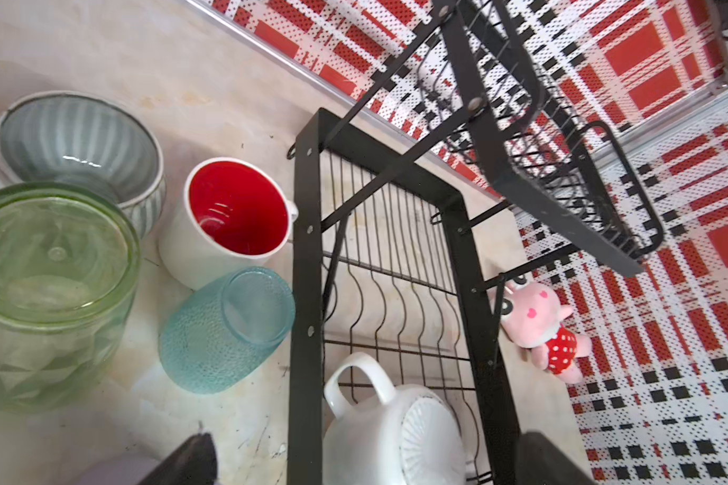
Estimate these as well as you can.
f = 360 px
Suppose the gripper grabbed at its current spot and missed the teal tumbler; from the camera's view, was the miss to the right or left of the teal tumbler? right
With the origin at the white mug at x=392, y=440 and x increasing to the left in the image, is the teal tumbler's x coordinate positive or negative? positive
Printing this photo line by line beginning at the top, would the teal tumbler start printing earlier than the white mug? yes
